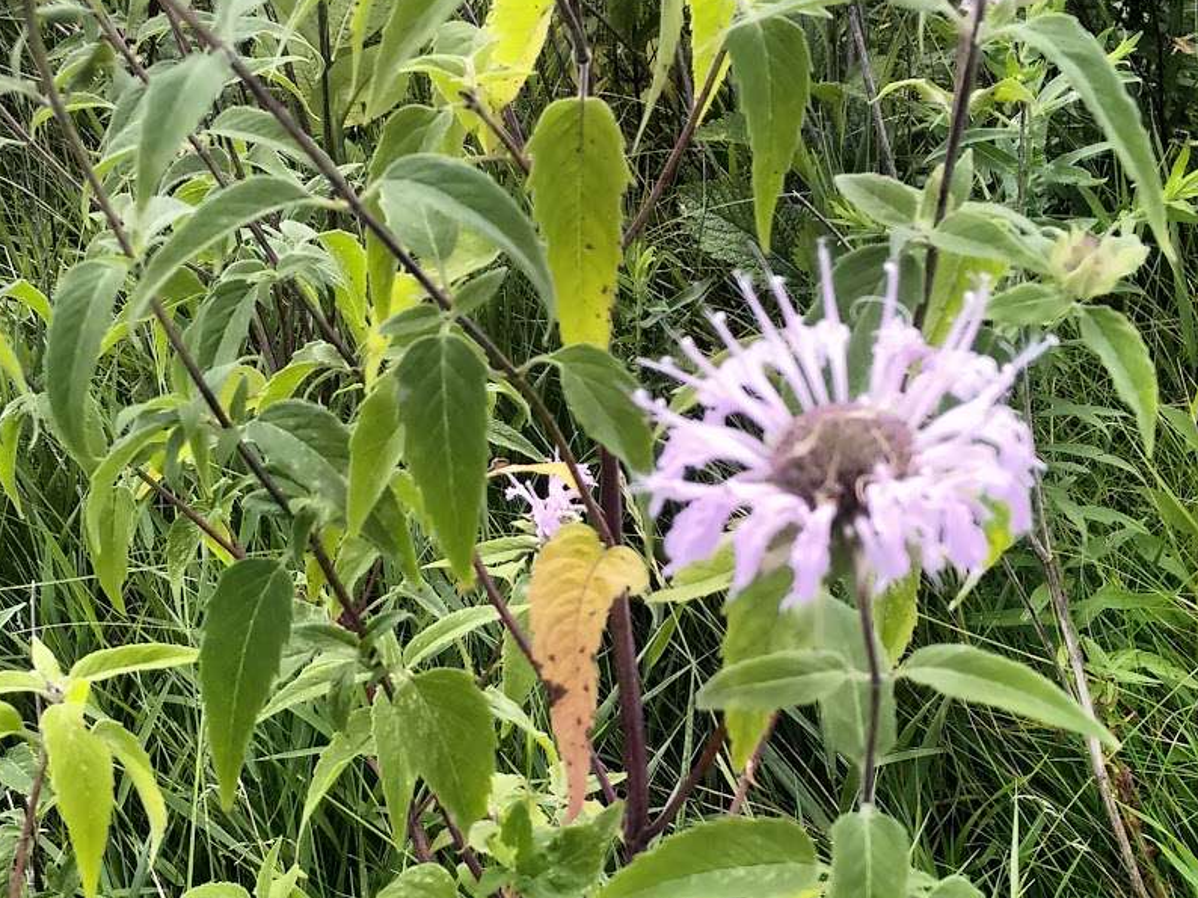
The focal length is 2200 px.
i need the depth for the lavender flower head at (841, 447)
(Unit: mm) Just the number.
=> 328
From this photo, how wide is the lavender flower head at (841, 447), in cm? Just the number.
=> 5.6
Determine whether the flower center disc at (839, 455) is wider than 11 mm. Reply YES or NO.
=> YES
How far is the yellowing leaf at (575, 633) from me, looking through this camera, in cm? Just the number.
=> 38.9
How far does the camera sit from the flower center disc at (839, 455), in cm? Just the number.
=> 32.7
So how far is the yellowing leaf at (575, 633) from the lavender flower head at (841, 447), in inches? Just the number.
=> 3.0
